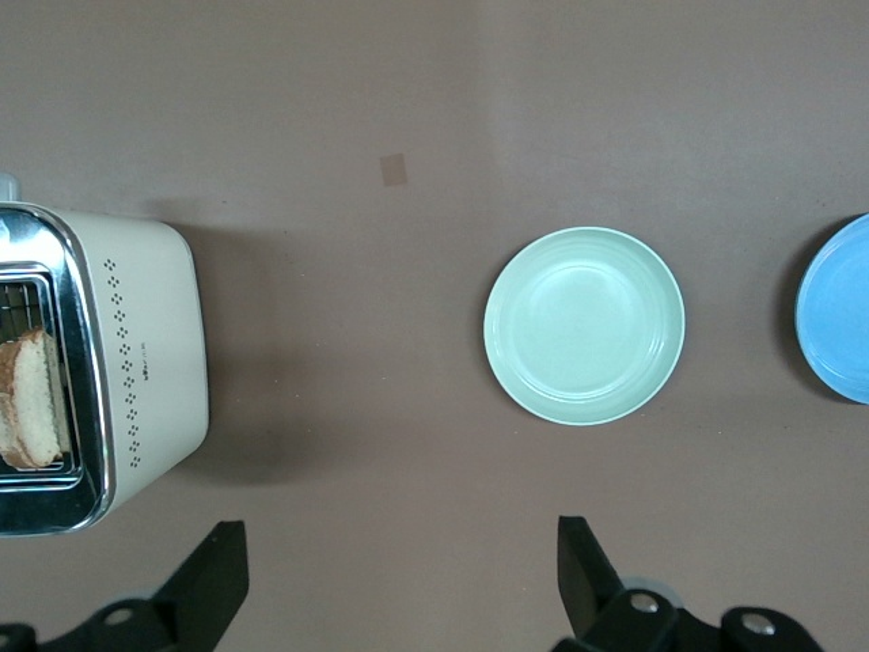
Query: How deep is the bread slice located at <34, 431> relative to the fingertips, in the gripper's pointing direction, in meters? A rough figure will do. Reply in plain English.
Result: Looking down the gripper's axis, the fingertips are behind the bread slice located at <34, 431> by 0.20 m.
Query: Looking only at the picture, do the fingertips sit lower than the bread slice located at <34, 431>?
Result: Yes.
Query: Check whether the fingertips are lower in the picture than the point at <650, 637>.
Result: No.
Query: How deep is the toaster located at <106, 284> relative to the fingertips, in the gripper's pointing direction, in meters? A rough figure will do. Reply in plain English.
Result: Looking down the gripper's axis, the fingertips are behind the toaster located at <106, 284> by 0.24 m.
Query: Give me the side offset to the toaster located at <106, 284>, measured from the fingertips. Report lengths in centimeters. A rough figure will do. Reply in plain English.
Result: Seen from the wrist camera, the toaster located at <106, 284> is offset from the fingertips by 24 cm to the left.
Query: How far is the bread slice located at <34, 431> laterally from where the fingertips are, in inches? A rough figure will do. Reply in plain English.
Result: The horizontal offset in the image from the tool tip to the bread slice located at <34, 431> is 11 in to the left.
